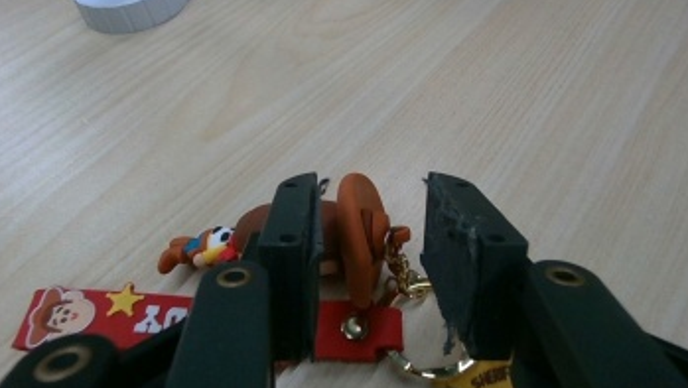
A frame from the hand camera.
How far is the keychain at x=355, y=237 from me, looking through this camera?
A: 17.9 cm
B: 8.8 cm
C: 36.6 cm
D: 74.6 cm
B: 8.8 cm
What's the camera's distance to the surface at x=312, y=164?
A: 30.4 cm
B: 8.7 cm
C: 4.6 cm
D: 16.2 cm
D: 16.2 cm
How far is the surface at x=217, y=245 from me, looking through this camera?
A: 6.4 cm
B: 3.5 cm
C: 11.5 cm
D: 1.9 cm
C: 11.5 cm
Estimate the distance between the camera and the surface at x=308, y=300.
A: 17.7 cm
B: 7.6 cm
C: 11.6 cm
D: 5.0 cm
B: 7.6 cm
For my depth test, please say which of the surface at x=438, y=105 and the surface at x=206, y=235 is the farther object.
A: the surface at x=438, y=105
B: the surface at x=206, y=235
A: the surface at x=438, y=105
